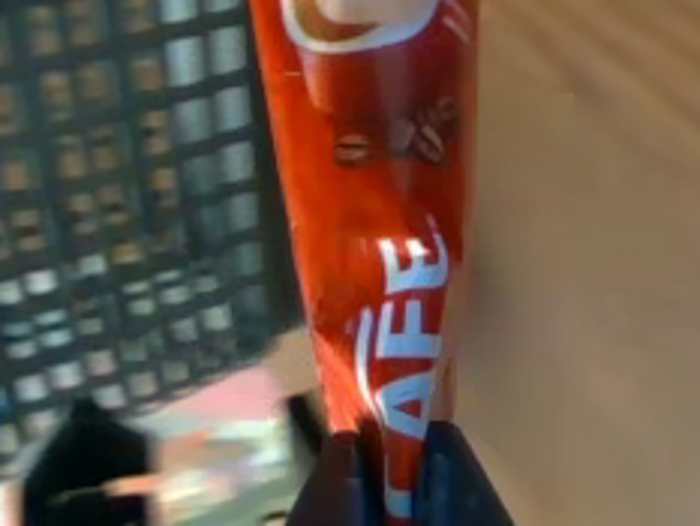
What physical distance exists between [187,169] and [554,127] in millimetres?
263

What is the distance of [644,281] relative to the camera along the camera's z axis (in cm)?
29.7

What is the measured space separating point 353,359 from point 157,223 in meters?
0.466

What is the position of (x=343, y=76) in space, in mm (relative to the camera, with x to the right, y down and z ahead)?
(-1, -18, 91)

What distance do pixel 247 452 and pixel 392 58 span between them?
4.044ft

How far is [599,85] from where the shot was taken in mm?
288

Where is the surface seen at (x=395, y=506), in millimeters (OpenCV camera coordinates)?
(4, 19, 80)

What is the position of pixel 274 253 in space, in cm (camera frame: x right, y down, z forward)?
(-4.6, -0.7, 60.3)

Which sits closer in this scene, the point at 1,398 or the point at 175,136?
the point at 175,136

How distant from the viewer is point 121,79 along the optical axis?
47.1 centimetres

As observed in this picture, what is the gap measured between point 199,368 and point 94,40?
248 millimetres

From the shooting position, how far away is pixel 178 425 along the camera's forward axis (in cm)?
123.8

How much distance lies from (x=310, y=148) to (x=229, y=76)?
0.424m

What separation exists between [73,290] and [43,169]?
8.3 centimetres

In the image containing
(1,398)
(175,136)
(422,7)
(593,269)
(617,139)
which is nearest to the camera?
(422,7)

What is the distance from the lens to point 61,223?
20.17 inches

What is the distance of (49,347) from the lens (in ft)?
1.835

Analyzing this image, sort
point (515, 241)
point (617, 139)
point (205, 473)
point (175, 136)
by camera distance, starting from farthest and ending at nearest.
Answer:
1. point (205, 473)
2. point (175, 136)
3. point (515, 241)
4. point (617, 139)

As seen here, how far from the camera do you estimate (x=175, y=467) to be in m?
1.260

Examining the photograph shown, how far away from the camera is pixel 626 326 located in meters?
0.313

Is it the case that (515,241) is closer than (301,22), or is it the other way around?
(301,22)

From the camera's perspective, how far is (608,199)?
0.988 ft
